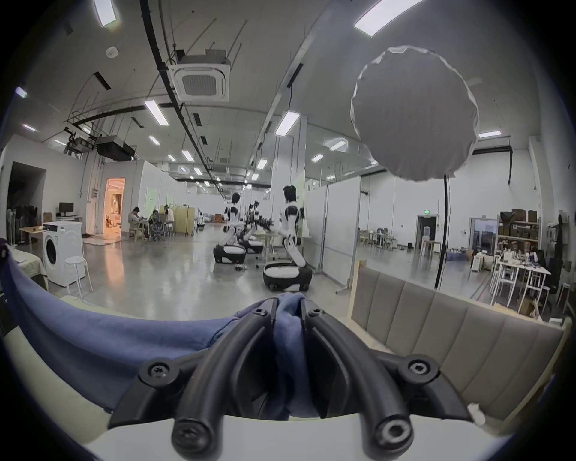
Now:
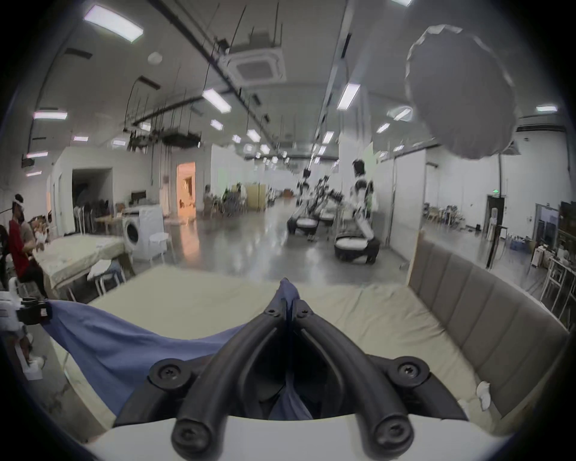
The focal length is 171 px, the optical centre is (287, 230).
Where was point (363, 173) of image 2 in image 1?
[294, 199]
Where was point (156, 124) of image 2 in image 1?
[96, 128]
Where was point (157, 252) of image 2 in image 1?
[73, 277]
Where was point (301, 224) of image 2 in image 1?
[228, 252]
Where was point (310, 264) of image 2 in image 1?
[239, 294]
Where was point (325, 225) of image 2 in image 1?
[254, 252]
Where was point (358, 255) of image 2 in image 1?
[290, 283]
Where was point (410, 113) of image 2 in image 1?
[345, 144]
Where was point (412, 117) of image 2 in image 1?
[347, 148]
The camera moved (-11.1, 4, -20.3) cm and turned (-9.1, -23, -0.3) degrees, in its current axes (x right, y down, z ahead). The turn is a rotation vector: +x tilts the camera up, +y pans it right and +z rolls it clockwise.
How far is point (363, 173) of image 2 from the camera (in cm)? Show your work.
Match in image 1: (294, 199)
Lens distortion: too large to triangulate
Depth ≈ 238.9 cm
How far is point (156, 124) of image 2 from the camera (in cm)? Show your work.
Match in image 1: (96, 128)
Lens distortion: too large to triangulate
Depth ≈ 504.5 cm
